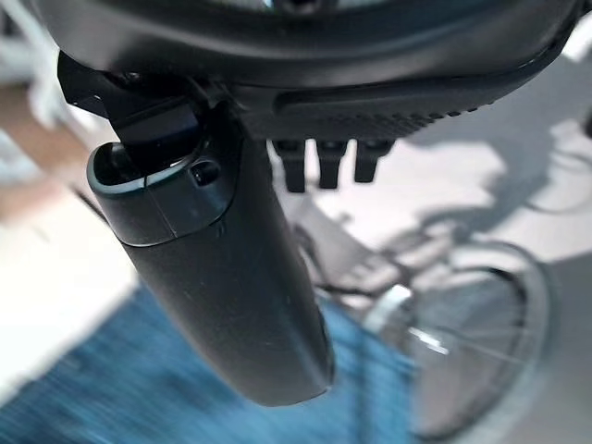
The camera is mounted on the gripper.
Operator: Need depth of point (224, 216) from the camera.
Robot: It's roughly 0.071 metres from the lens.
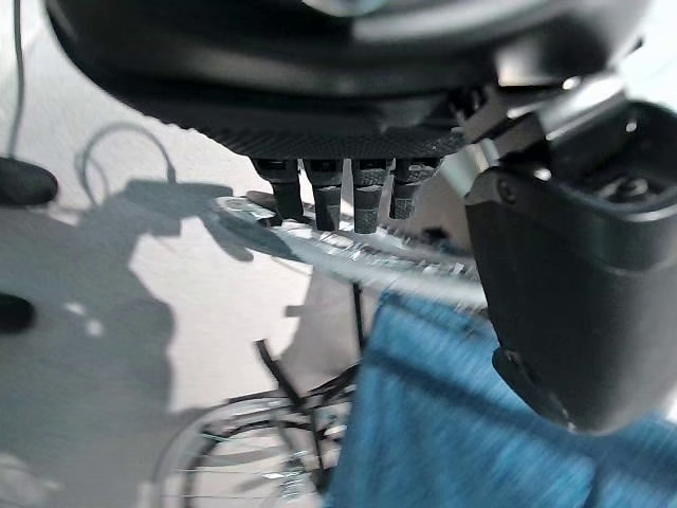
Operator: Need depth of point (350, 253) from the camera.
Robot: It's roughly 0.209 metres from the lens.
